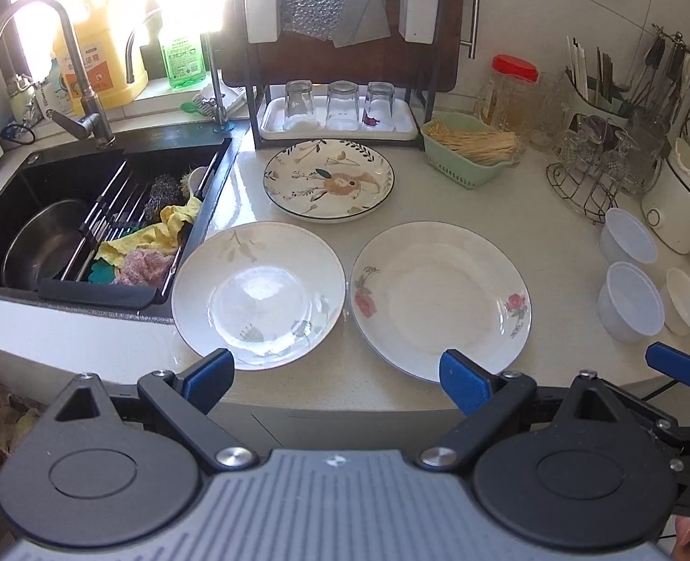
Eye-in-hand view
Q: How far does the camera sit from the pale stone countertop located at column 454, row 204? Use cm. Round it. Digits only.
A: 48
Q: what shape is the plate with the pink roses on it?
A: round
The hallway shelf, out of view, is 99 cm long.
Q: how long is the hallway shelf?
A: The hallway shelf is 99 cm long.
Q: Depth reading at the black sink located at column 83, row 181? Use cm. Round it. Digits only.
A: 62
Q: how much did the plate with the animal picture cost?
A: Can't tell the price from a photo.
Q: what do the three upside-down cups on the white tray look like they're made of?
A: They look like clear glass.
